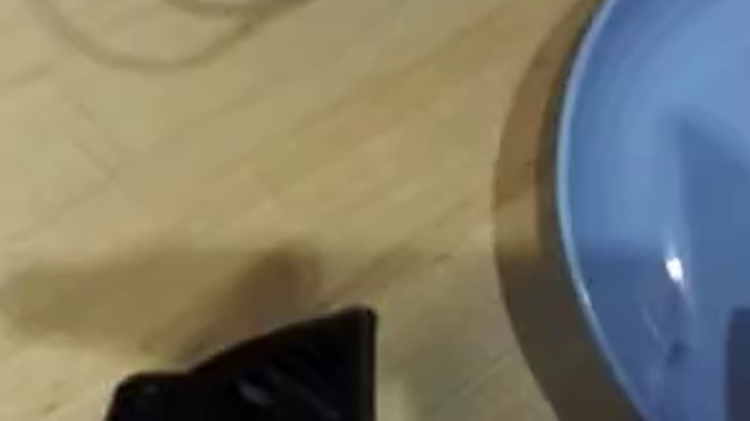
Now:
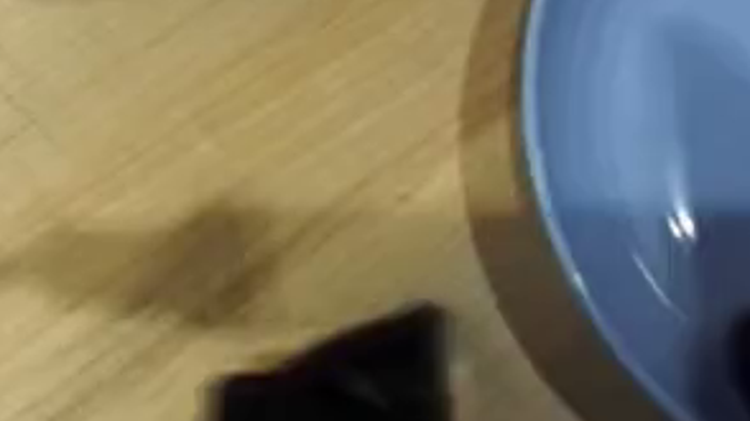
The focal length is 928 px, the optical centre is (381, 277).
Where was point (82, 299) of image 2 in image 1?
[152, 339]
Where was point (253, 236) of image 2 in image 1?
[307, 287]
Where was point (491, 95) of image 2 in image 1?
[520, 171]
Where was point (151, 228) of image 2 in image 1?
[216, 277]
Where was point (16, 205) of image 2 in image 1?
[95, 251]
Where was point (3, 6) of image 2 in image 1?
[89, 72]
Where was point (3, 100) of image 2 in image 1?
[86, 156]
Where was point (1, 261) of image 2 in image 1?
[79, 302]
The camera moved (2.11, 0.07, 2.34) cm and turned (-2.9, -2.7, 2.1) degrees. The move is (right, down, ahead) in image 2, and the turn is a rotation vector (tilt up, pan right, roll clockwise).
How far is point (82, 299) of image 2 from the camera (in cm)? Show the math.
Match in image 1: (152, 339)
Lens distortion: small
Without the rotation = (152, 339) rotated by (2.9, 2.7, -2.1) degrees = (200, 299)
Disparity in x = 200 - 82 = 118 px
Pixels from centre = 200 - 381 = -181 px
Depth = (focal length * move right - pixels from centre * move ahead) / disparity = (928 * 2.11 - (-181) * 2.34) / 118 = (1958.08 - (-423.54)) / 118 = 2381.62 / 118 = 20.2 cm
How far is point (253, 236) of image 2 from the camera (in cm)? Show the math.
Match in image 1: (307, 287)
Lens distortion: small
Without the rotation = (307, 287) rotated by (2.9, 2.7, -2.1) degrees = (350, 242)
Disparity in x = 350 - 253 = 97 px
Pixels from centre = 350 - 381 = -31 px
Depth = (focal length * move right - pixels from centre * move ahead) / disparity = (928 * 2.11 - (-31) * 2.34) / 97 = (1958.08 - (-72.54)) / 97 = 2030.62 / 97 = 20.9 cm
